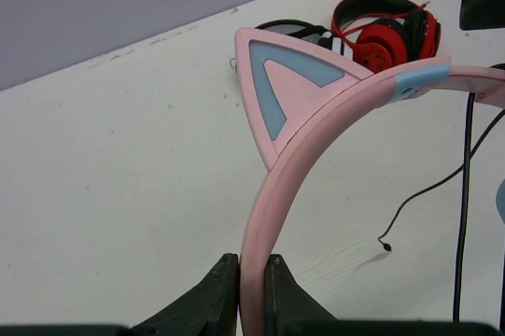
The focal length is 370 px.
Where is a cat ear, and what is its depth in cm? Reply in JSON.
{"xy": [289, 76], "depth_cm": 13.2}
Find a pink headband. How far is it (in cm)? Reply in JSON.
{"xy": [304, 92], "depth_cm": 13.3}
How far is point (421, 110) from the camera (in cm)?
57.4
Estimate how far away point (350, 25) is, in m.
0.619
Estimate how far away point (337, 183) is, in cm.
52.6
